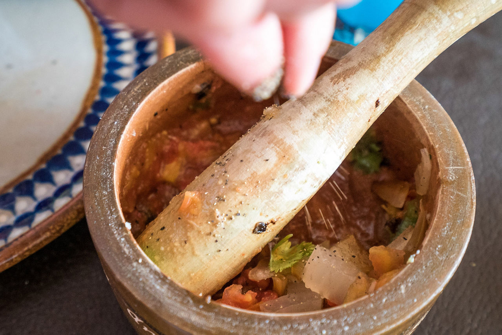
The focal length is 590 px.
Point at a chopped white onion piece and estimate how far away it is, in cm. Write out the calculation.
Pixel: (294, 301)
Edges: (259, 306), (321, 297)
Apparent size = sqrt((321 - 259)**2 + (306 - 297)**2) = 63 px
Real size ~ 2.0 cm
Depth = focal length * real size / apparent size = 590 * 2.0 / 63 = 18.7 cm
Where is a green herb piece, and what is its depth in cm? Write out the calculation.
Pixel: (367, 153)
Edges: (366, 173), (368, 129)
Apparent size = sqrt((368 - 366)**2 + (173 - 129)**2) = 44 px
Real size ~ 1.8 cm
Depth = focal length * real size / apparent size = 590 * 1.8 / 44 = 24.1 cm
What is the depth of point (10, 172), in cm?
26.5
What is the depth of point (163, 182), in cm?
23.9
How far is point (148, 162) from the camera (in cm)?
23.1
